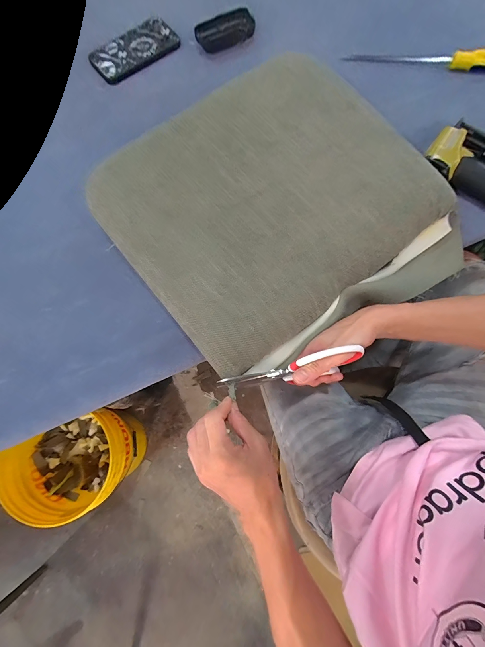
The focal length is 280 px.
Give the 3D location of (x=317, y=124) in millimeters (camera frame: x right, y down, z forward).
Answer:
(110, -292, 452)

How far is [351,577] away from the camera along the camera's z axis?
27.9cm

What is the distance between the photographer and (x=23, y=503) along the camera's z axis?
0.686 metres

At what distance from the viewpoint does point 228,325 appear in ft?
1.156

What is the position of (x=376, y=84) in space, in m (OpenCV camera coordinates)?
(0.259, -0.455, 0.599)

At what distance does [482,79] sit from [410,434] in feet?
2.168

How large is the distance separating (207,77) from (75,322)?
0.500 meters

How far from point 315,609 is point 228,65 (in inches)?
33.28

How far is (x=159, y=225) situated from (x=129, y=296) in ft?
0.378

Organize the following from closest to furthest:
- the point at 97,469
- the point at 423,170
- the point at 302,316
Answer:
1. the point at 302,316
2. the point at 423,170
3. the point at 97,469

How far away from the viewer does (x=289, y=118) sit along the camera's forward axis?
45.6 centimetres

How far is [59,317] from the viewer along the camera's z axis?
0.415 m

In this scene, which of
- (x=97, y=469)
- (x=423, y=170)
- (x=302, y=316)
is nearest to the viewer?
(x=302, y=316)

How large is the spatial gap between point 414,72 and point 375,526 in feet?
2.586

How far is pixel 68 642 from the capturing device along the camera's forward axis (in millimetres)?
798

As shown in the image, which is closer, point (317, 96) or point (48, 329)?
point (48, 329)

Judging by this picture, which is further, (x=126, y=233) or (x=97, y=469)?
(x=97, y=469)

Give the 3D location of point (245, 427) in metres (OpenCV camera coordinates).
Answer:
(0.003, 0.130, 0.325)

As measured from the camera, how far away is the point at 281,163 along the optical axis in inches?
17.02

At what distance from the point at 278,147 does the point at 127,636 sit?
1.441 meters

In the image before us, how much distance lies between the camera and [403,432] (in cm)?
40.9

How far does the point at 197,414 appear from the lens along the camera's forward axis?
1090 mm
